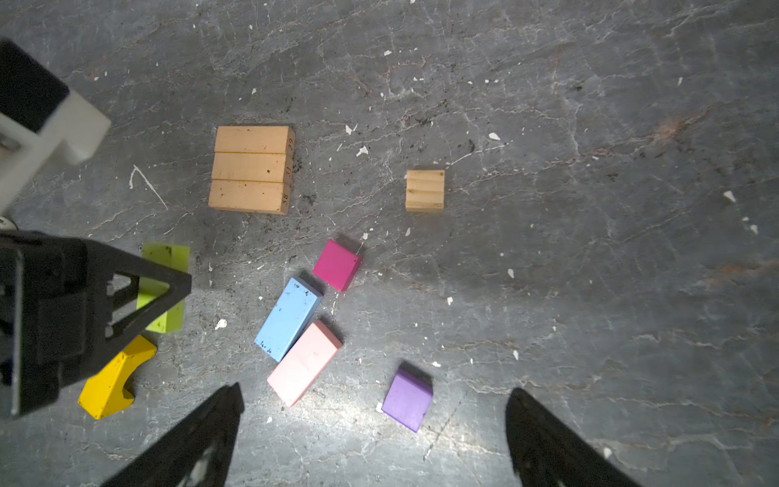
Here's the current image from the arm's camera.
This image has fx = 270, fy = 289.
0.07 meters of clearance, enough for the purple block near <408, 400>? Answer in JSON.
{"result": true}
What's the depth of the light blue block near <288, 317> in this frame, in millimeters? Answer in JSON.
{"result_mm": 225}
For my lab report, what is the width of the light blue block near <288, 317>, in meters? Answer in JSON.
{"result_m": 0.031}
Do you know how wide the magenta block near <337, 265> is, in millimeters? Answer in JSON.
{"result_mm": 32}
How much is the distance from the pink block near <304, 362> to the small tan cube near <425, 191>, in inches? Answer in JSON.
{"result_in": 6.3}
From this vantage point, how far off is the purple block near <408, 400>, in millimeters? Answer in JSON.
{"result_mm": 199}
